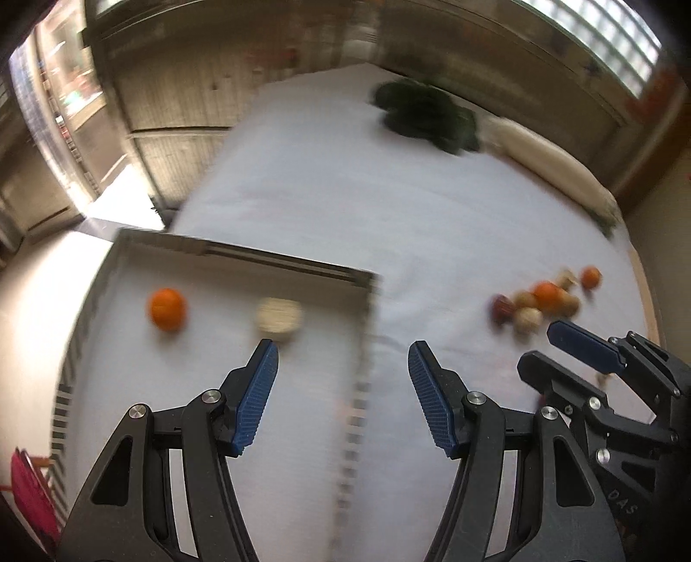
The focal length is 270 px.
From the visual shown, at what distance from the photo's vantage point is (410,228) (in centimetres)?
24.5

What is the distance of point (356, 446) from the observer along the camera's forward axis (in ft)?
0.412

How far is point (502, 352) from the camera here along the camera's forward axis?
19.8 cm

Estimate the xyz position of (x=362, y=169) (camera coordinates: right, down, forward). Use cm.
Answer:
(2.2, -12.4, 27.6)

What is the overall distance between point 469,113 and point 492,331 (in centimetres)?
33.3

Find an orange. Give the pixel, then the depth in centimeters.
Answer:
(167, 309), 15.7 centimeters

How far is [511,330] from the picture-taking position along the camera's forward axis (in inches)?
8.21

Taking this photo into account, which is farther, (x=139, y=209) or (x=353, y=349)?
(x=139, y=209)

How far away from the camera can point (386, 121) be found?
0.331 m

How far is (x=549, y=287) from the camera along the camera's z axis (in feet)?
0.661

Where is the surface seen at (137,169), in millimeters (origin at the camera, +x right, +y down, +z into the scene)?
(-838, -462, 779)

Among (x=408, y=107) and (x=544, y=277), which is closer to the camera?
(x=544, y=277)

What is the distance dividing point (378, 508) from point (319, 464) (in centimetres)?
5.6

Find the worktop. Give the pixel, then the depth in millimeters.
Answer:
(345, 195), 254 millimeters

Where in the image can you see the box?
(366, 311)

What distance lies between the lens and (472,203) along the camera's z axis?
0.904 ft

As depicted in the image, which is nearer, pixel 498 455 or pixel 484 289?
pixel 498 455

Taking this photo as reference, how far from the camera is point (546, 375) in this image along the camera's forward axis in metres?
0.095

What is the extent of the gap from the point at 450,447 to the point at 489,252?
23.4cm

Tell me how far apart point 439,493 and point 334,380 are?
0.123 metres
